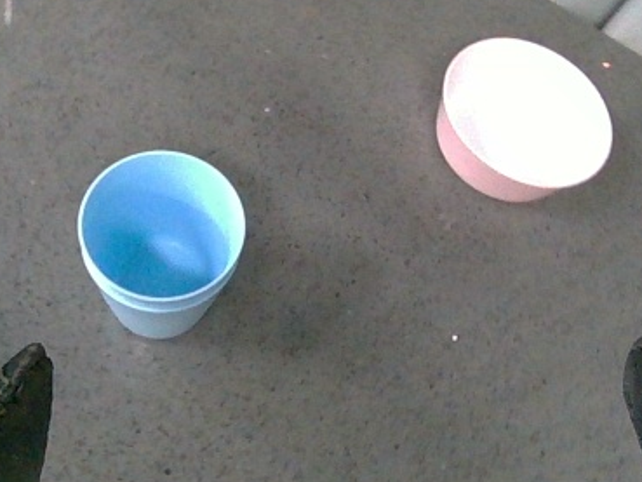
Q1. Which lies at a shorter distance from the camera: point (x=467, y=216) or point (x=282, y=333)?
A1. point (x=282, y=333)

Q2. How far away does point (x=387, y=421) sit from the point where this was shot, in centimeters? Roughly is fine. Leave out the unit.
A2. 40

Q3. Please report the distance between the lens and point (x=49, y=72). Report lengths in centimeters. Roughly is fine. Leave out the unit.
A3. 45

Q4. Can you tell if point (x=70, y=428) is more than 20 centimeters away from the camera? Answer yes or no.
A4. yes

Q5. Need depth of point (x=124, y=2) from the camera. Report lengths in centimeters. Roughly is fine. Leave out the unit.
A5. 49

Q6. How far from point (x=124, y=2) is point (x=282, y=333), in centimeters? Roughly is fine. Leave out the unit.
A6. 27

Q7. how far is it point (x=70, y=428) to point (x=467, y=216)
Report lengths in centimeters. Roughly is fine. Leave out the unit.
A7. 28

Q8. How far is point (x=312, y=249) from where the picture was taken, in centimeters? Roughly is fine. Leave out the unit.
A8. 44

